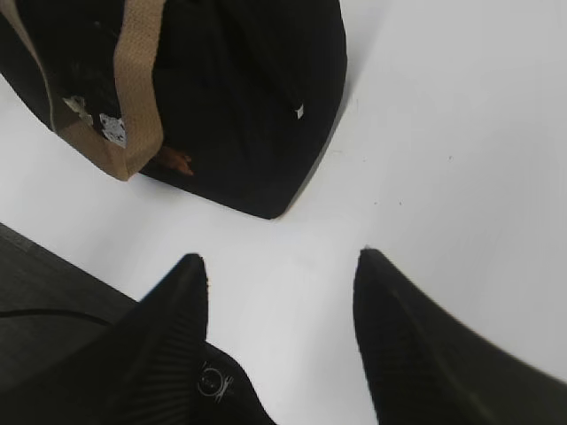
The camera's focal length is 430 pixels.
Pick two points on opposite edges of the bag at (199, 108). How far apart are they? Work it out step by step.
Actual size: about 24.7 cm
Opposite edges: (30, 108), (337, 108)
Apparent size = 337 - 30 = 307 px
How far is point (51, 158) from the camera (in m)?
0.420
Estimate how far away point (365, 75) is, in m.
0.401
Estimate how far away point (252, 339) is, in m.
0.327
